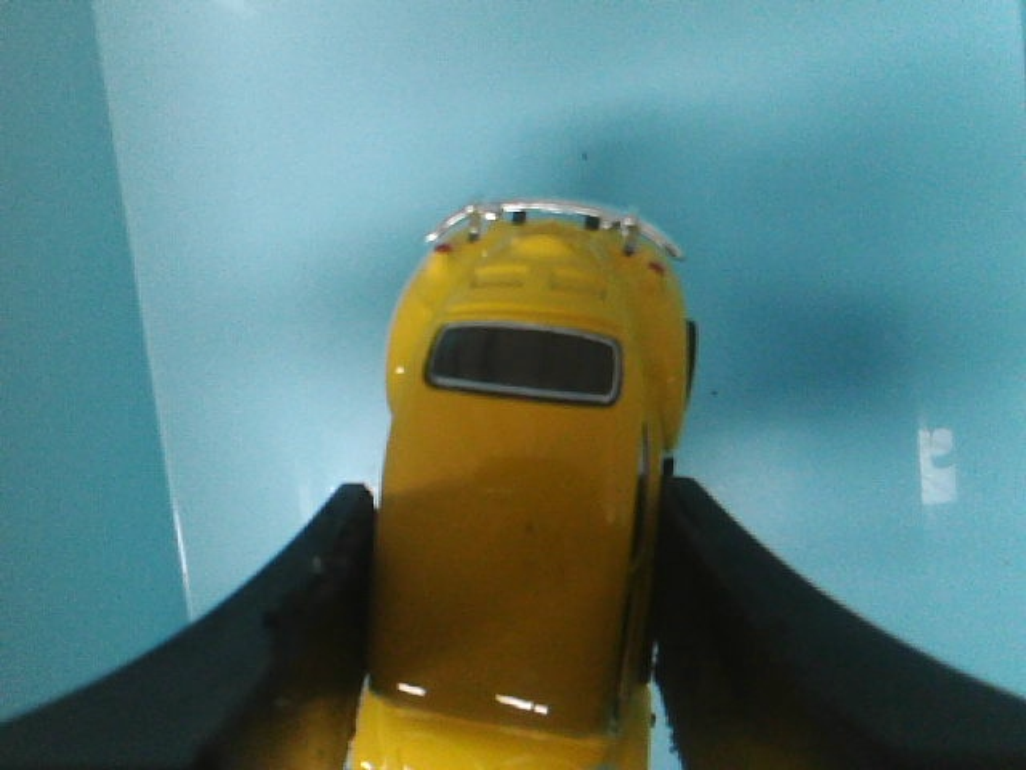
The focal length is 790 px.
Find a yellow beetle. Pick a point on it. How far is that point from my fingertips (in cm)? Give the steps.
Where the fingertips would meet: at (511, 577), depth ≈ 11.6 cm
Yellow beetle: at (542, 345), depth ≈ 10.7 cm
Forward = object depth − fingertip depth = 10.7 − 11.6 = -0.9 cm
Right of the fingertips ≈ 0.4 cm
Down from the fingertips ≈ -3.4 cm
Distance = √(forward² + right² + down²) = √((-0.9)² + 0.4² + (-3.4)²) = 3.5 cm
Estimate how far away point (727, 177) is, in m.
0.189
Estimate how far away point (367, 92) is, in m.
0.200
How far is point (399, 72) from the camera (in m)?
0.199
